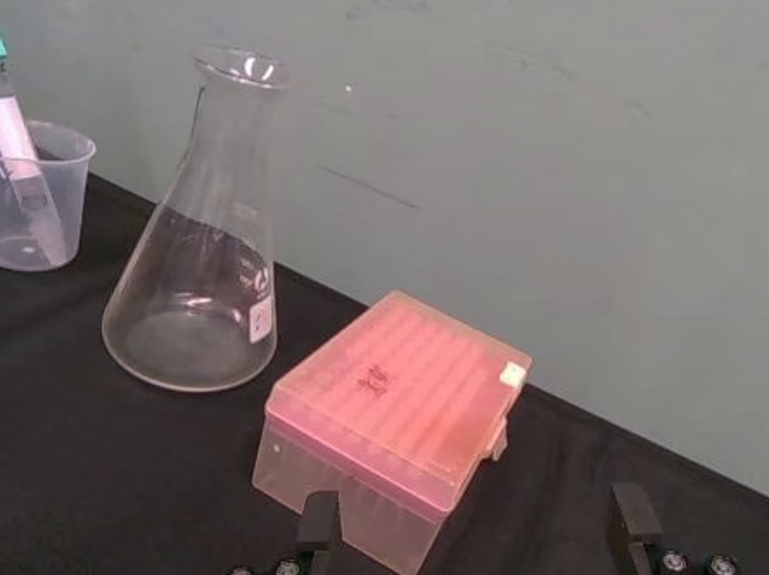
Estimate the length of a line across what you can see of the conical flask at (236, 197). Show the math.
Real size ≈ 15.5 cm
Edges: (169, 387), (283, 66)
Apparent size = √((283 - 169)² + (387 - 66)²) = 341 px
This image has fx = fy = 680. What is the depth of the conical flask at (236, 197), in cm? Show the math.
Distance from the camera = focal length × real size / apparent size = 680 × 15.5 / 341 = 30.9 cm
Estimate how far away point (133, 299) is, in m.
0.312
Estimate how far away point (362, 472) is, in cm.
25.5
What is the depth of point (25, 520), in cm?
24.0
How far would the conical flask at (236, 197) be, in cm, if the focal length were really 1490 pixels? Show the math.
Distance from the camera = focal length × real size / apparent size = 1490 × 15.5 / 341 = 67.7 cm
